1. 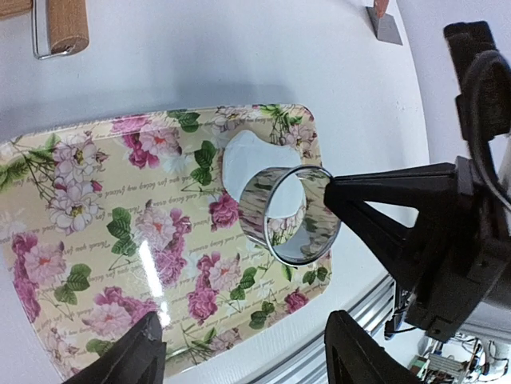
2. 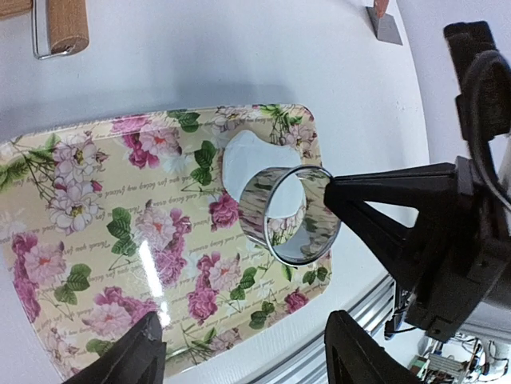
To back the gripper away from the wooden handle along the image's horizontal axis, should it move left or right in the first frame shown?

Right

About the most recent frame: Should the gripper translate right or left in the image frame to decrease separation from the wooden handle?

Left

